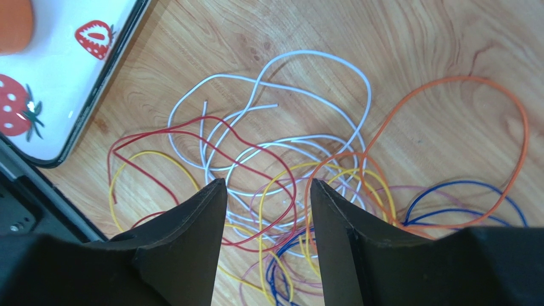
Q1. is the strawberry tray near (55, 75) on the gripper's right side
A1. no

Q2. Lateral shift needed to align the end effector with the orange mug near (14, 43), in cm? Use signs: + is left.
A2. 21.7

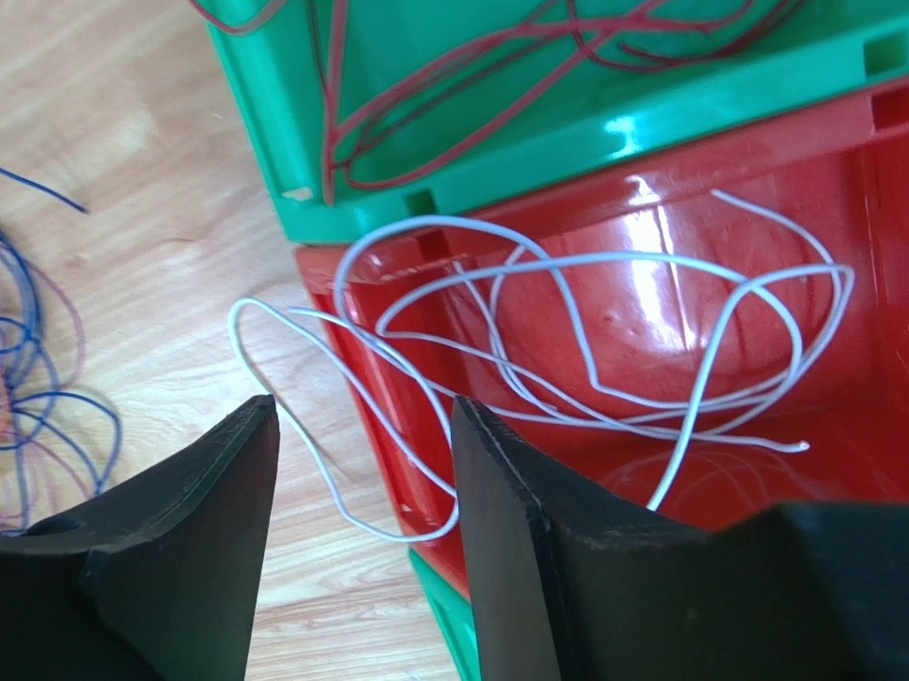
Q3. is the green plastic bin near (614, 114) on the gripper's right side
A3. yes

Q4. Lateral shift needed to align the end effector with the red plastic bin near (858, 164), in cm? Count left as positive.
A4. -14.8

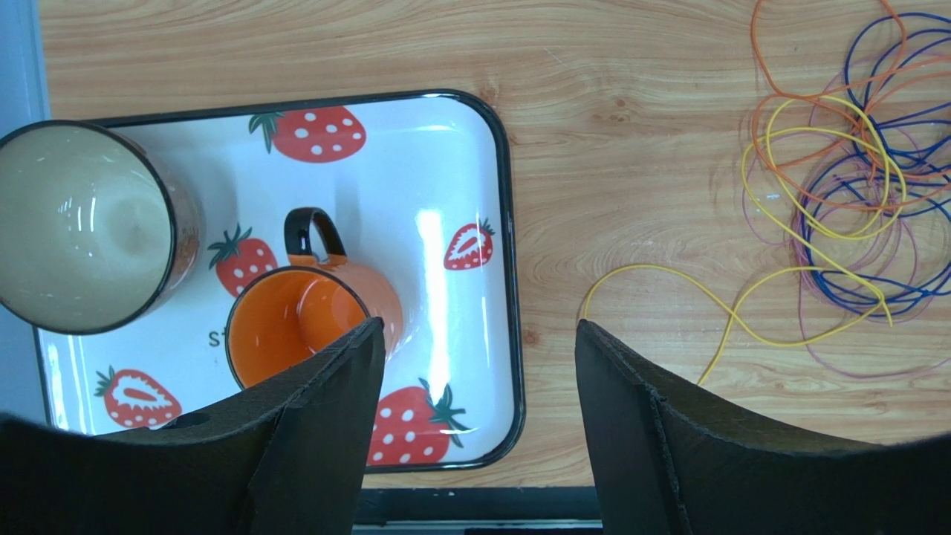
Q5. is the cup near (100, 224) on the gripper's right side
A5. no

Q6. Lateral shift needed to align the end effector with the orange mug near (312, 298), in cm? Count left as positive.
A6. 12.2

